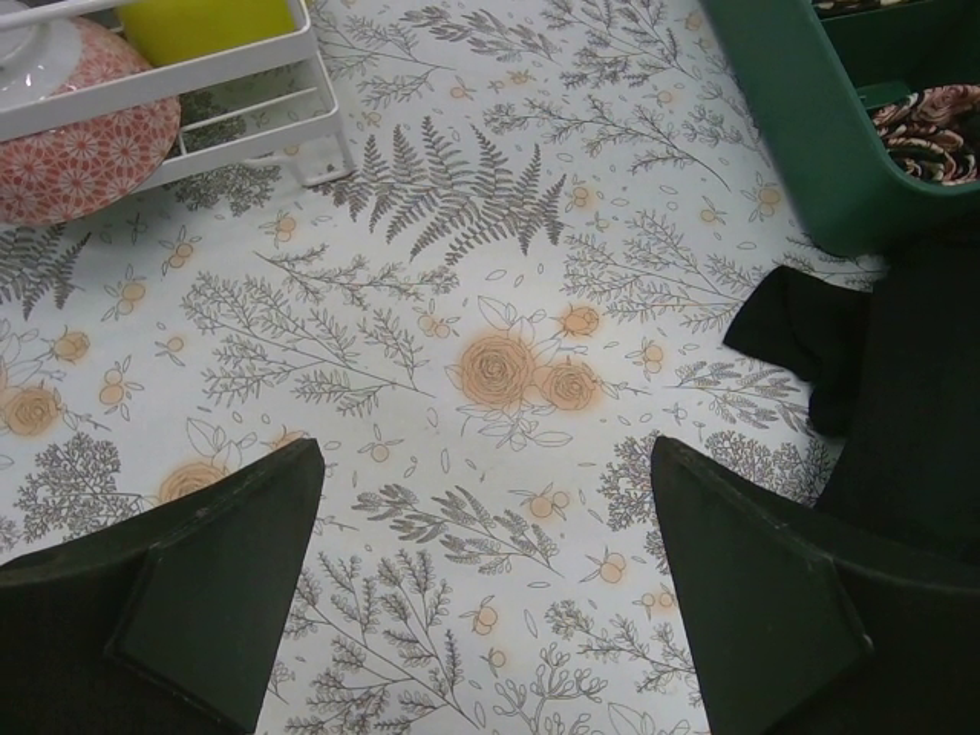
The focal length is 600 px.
- Which side of the photo is the black cloth at (904, 483) on, left or right?
= right
- Would tapping the black cloth at (904, 483) from the left move it closer to the middle of the image?
= no
